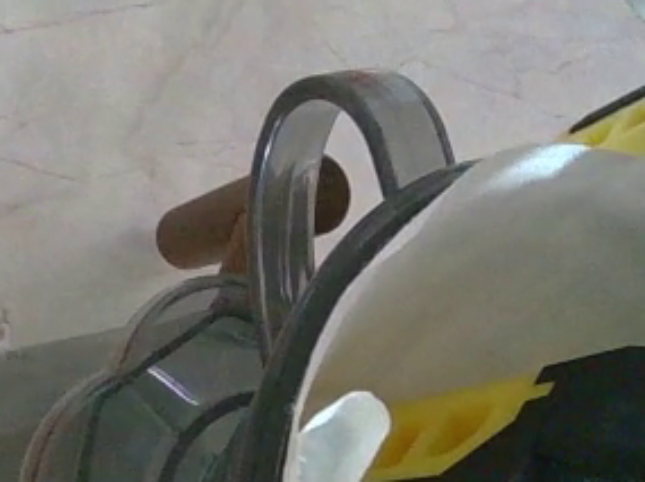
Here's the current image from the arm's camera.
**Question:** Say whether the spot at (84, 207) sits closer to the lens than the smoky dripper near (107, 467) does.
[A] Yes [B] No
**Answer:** [B] No

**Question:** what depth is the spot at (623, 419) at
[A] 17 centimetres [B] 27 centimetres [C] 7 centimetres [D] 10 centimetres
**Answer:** [D] 10 centimetres

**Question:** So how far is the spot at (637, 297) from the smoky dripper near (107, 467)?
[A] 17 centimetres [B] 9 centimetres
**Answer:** [B] 9 centimetres

